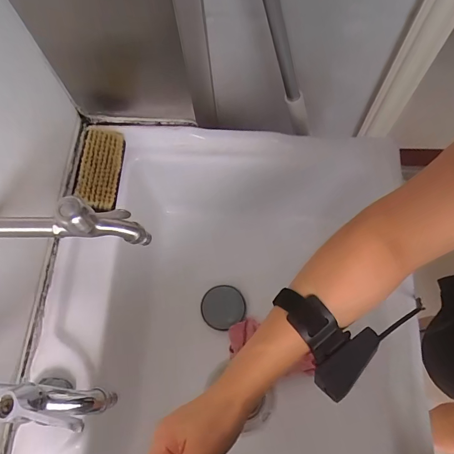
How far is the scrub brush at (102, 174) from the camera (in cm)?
53.7
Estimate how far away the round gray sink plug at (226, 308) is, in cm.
67.5
